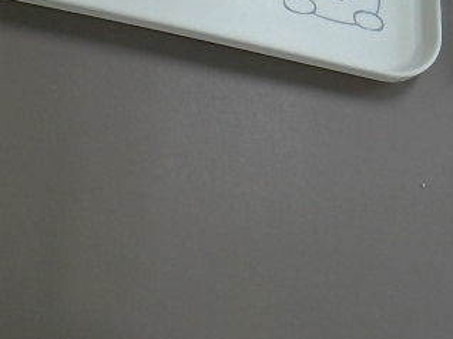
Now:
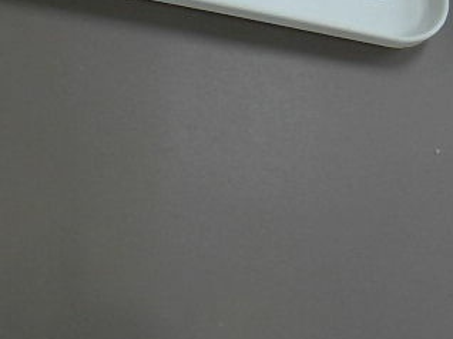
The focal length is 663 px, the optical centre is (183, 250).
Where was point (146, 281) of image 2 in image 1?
[130, 306]
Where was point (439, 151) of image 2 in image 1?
[425, 186]
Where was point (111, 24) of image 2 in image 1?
[108, 51]
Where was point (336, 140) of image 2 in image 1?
[324, 171]
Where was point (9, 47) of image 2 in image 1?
[6, 70]
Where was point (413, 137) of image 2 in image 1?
[400, 171]
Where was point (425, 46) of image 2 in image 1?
[416, 80]
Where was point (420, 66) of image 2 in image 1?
[411, 100]
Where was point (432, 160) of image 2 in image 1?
[418, 194]
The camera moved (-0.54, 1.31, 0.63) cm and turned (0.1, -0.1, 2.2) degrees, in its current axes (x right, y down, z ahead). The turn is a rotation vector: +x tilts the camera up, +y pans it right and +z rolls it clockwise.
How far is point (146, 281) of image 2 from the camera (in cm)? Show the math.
In image 1: (130, 306)
Lens distortion: small
With the camera's turn undone = (130, 306) rotated by (-0.1, 0.1, -2.2) degrees = (133, 309)
Disparity in y = 309 - 281 = 28 px
Pixels from centre = 309 - 250 = 59 px
Depth = (focal length × move down - pixels from centre × move ahead) / disparity = (663 × 1.31 - 59 × 0.63) / 28 = (868.53 - 37.17) / 28 = 831.36 / 28 = 29.7 cm
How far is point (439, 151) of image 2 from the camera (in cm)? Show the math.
In image 1: (425, 186)
Lens distortion: small
With the camera's turn undone = (425, 186) rotated by (-0.1, 0.1, -2.2) degrees = (424, 178)
Disparity in y = 178 - 151 = 27 px
Pixels from centre = 178 - 250 = -72 px
Depth = (focal length × move down - pixels from centre × move ahead) / disparity = (663 × 1.31 - (-72) × 0.63) / 27 = (868.53 - (-45.36)) / 27 = 913.89 / 27 = 33.8 cm
